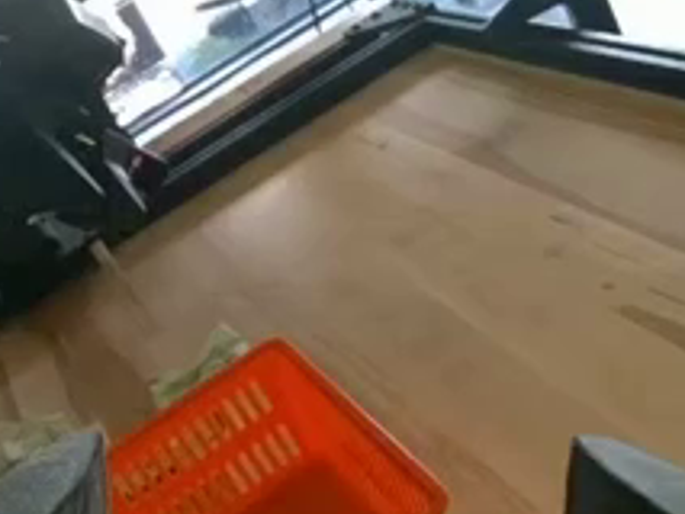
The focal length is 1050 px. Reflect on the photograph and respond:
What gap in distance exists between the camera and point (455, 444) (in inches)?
17.24

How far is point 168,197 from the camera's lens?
789 millimetres

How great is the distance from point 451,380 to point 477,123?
25.4 cm

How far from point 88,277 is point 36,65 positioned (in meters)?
0.204

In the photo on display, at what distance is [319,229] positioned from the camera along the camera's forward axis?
25.80 inches

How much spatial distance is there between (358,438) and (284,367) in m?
0.066

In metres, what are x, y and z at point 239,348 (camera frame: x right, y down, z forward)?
(-0.058, 0.051, 0.577)

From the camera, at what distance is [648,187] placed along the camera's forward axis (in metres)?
0.537

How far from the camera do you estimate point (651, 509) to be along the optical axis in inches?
3.51

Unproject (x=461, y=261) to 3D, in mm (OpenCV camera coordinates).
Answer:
(60, 3, 553)

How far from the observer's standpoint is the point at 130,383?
59.4cm

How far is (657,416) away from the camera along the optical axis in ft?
1.322

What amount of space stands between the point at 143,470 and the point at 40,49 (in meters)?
0.272

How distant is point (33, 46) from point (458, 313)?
0.283 meters

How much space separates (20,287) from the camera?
753 mm

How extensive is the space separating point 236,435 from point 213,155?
375mm

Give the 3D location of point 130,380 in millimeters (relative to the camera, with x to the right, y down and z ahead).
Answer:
(-124, 72, 598)

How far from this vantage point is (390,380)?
1.617 ft
